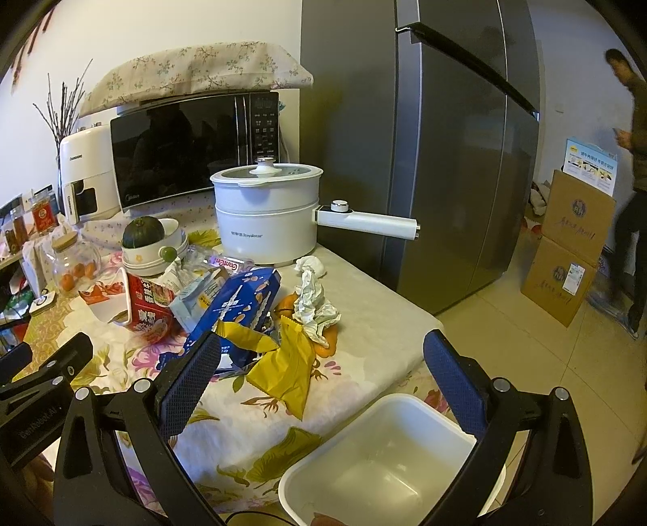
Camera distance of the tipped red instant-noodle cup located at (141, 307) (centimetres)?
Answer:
24.6 cm
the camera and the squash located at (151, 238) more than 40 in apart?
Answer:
No
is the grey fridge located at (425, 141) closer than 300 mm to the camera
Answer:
No
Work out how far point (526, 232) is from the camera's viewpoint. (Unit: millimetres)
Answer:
1577 mm
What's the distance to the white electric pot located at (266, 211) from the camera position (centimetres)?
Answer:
42.0 cm
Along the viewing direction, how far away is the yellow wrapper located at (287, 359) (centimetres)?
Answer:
23.8 cm
